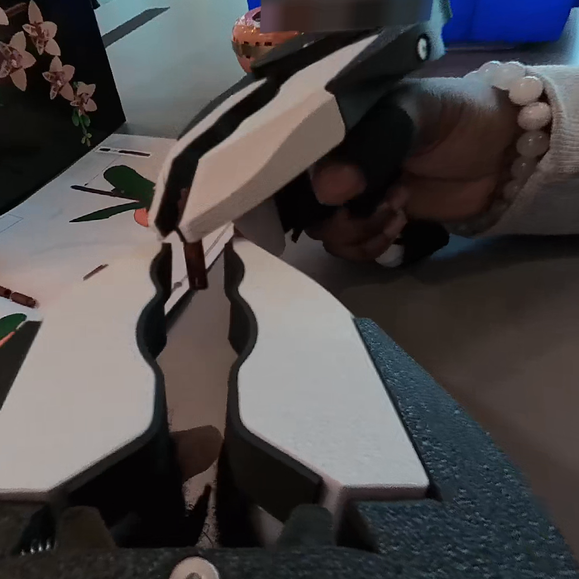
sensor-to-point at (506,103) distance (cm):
19.9
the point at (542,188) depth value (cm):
20.9
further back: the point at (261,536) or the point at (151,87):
point at (151,87)
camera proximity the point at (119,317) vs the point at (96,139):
point at (119,317)
